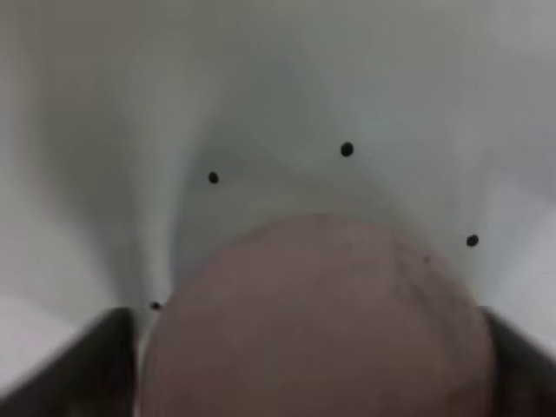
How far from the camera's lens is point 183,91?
4.91 inches

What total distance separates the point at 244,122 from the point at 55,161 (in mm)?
47

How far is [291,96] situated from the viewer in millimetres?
125

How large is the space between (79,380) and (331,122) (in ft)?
0.25

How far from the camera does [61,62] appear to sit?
123 mm

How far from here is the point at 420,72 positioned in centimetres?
12.2

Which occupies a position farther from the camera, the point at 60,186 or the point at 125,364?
the point at 60,186

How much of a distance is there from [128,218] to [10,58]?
0.148 ft

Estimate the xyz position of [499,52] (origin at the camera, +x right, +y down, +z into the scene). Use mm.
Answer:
(49, -35, 120)

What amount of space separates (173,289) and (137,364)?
0.092 feet

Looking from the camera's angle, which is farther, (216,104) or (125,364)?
(216,104)

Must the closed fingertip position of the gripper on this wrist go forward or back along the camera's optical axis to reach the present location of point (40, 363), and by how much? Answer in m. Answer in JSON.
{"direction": "forward", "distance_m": 0.025}

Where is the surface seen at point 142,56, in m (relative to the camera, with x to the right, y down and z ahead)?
(-0.031, -0.035, 0.122)

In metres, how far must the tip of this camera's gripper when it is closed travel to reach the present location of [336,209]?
0.03

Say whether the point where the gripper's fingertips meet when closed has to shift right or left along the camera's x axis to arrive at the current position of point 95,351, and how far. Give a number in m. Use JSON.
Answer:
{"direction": "left", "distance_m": 0.035}

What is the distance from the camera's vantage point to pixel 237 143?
12.8 centimetres

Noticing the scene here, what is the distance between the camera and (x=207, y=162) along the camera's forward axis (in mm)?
129

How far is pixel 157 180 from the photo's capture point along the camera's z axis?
13.1cm

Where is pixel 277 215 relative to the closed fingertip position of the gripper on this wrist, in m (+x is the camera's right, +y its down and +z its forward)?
(-0.003, -0.028, 0.011)

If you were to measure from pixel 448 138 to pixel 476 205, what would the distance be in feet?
0.06

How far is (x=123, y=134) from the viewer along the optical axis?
0.419 feet

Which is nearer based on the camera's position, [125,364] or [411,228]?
[125,364]

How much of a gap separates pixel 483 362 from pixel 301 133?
63 mm

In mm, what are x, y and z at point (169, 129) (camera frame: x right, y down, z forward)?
(-26, -19, 127)

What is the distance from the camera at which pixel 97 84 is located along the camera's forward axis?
0.408 ft
